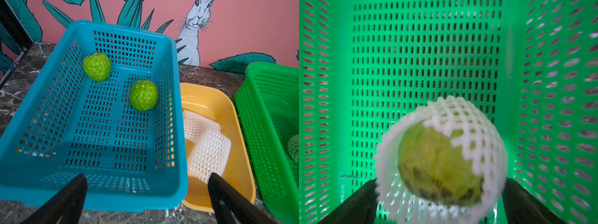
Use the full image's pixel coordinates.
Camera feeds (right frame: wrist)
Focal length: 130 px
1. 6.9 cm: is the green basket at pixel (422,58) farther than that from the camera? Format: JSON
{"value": true}
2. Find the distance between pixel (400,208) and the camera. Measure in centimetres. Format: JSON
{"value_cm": 8.0}
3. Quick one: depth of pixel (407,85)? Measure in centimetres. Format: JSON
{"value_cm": 13.9}
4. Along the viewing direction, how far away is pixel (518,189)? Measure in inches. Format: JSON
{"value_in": 3.2}
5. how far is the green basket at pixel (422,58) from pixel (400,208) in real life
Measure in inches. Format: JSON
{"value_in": 5.1}
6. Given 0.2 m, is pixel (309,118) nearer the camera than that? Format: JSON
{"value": true}
